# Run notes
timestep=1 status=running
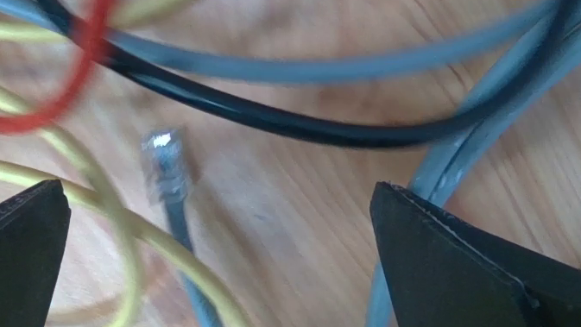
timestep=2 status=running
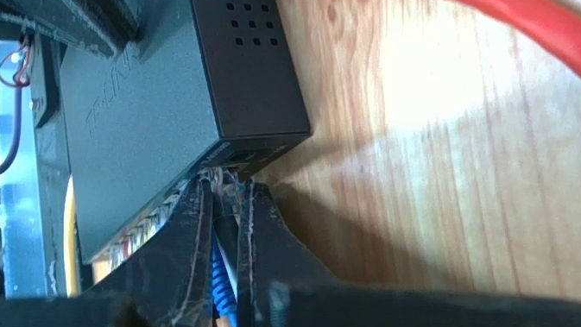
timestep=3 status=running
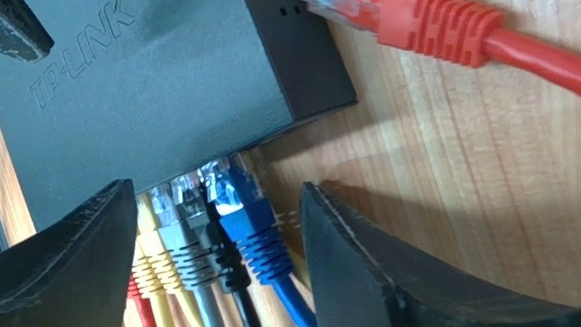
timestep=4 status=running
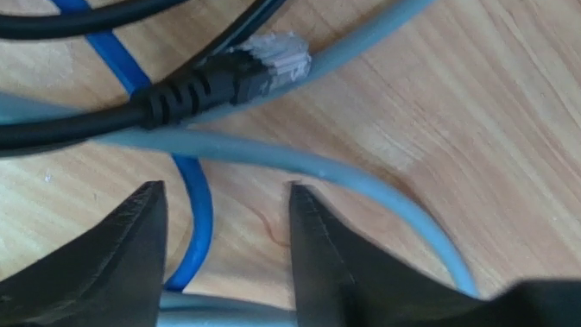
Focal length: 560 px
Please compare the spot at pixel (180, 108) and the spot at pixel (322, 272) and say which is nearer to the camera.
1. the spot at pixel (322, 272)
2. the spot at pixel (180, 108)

1

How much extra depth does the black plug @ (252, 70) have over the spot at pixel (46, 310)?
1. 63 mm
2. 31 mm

1

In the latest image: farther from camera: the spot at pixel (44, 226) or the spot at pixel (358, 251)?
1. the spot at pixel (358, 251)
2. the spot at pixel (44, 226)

2

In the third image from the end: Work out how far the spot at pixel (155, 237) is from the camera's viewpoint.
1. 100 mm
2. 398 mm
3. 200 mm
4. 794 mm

1

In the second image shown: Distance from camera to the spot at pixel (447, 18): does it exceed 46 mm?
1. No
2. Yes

2

